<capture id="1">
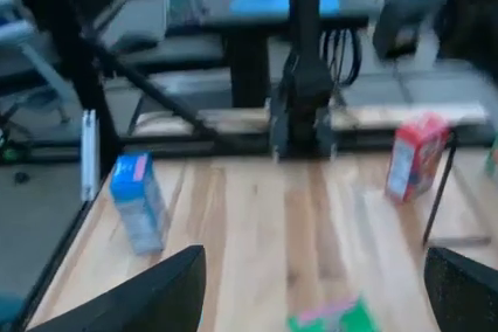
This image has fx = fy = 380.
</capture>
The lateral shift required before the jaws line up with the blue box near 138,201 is 0.199 m left.
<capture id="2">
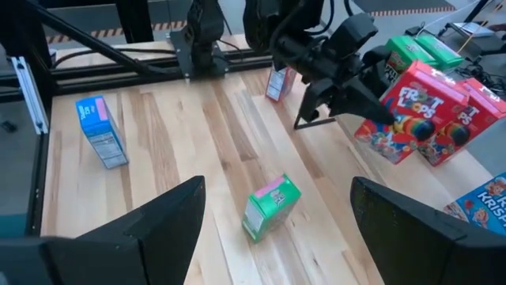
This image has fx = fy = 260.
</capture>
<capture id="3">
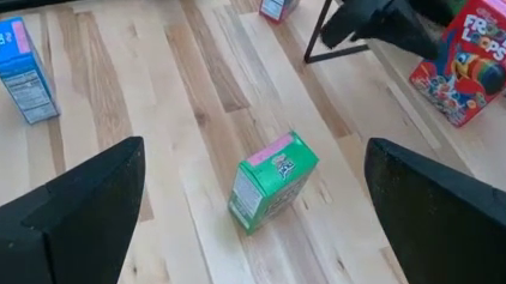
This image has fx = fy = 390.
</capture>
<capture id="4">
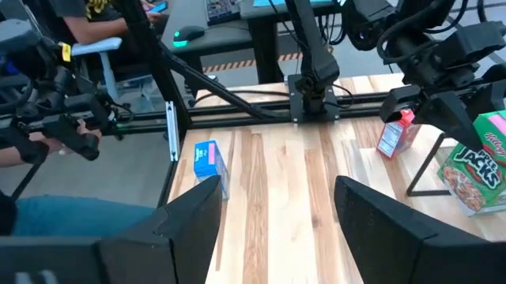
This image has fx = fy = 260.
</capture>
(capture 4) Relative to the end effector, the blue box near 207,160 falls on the left.
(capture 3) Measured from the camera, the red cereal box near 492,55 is 0.329 m away.
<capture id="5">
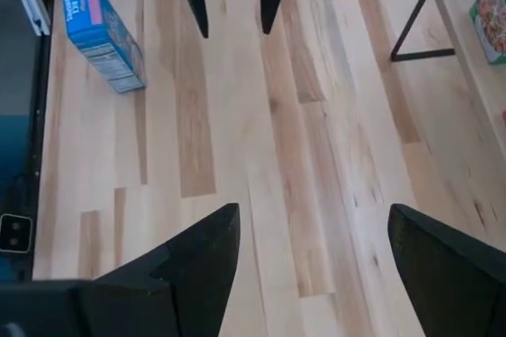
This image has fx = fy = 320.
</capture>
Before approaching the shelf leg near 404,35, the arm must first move 0.152 m right and 0.068 m up.
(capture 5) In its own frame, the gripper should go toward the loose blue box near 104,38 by 0.227 m left and 0.063 m up.
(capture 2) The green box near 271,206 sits 0.368 m from the camera.
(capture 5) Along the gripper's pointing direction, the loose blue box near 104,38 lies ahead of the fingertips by 0.306 m.
